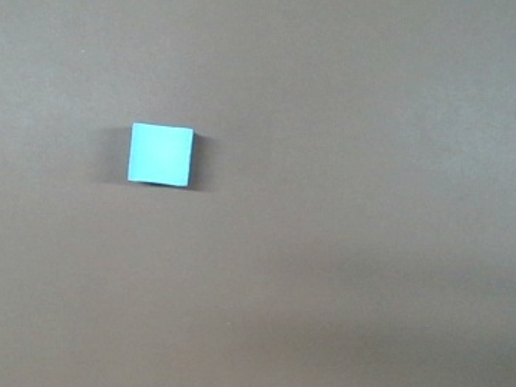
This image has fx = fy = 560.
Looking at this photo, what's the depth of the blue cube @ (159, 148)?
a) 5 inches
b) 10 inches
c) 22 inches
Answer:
c)
